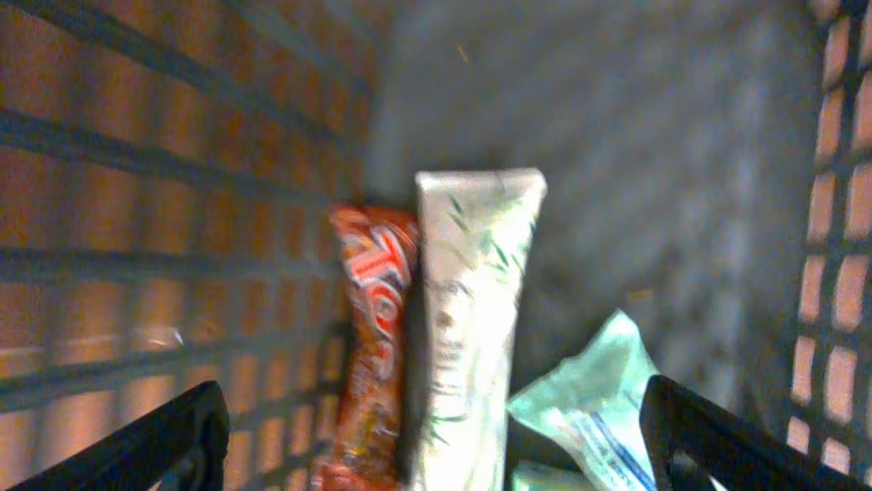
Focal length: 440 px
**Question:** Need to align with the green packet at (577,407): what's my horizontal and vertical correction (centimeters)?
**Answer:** Right by 6.6 centimeters, then down by 8.6 centimeters

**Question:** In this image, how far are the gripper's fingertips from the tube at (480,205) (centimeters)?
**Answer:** 16.2 centimeters

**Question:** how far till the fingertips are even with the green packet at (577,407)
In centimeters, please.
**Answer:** 8.1 centimeters

